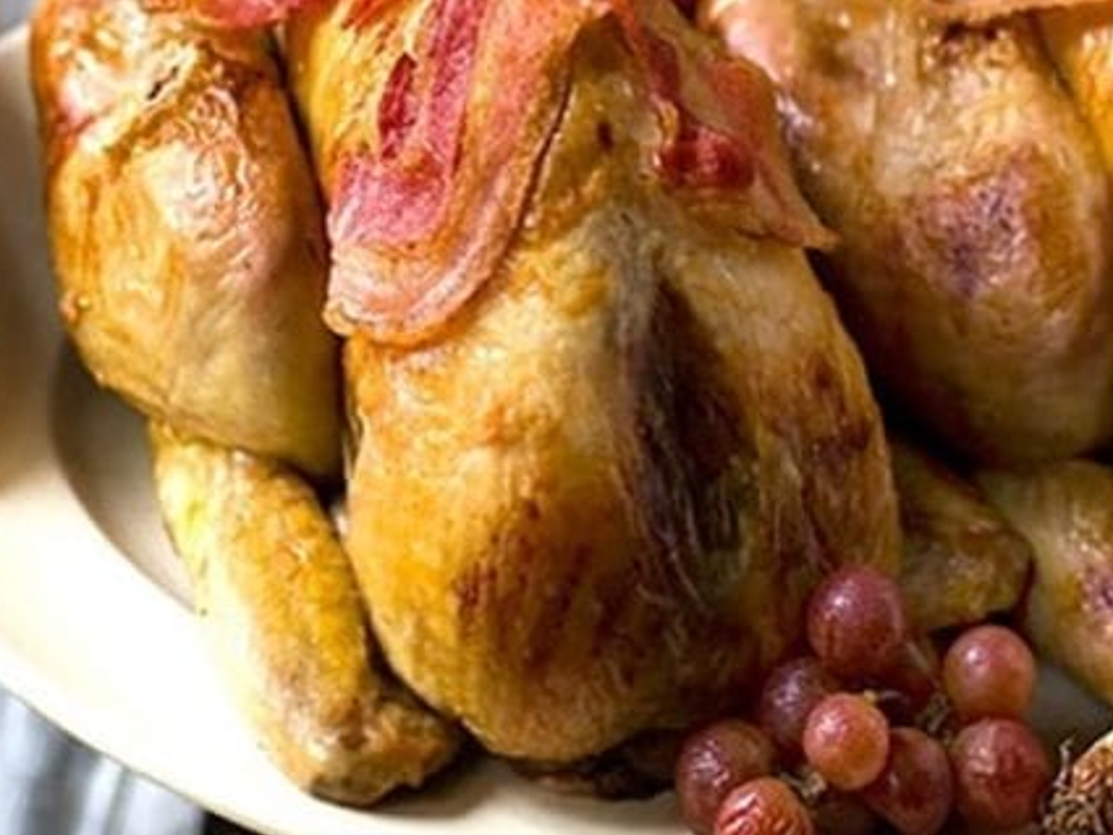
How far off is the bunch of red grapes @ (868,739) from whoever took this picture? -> approximately 82.2 cm
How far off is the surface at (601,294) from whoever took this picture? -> approximately 83.9 cm
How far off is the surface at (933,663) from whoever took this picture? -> approximately 86.0 cm
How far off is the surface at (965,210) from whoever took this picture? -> approximately 89.5 cm
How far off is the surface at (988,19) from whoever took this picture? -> approximately 91.7 cm
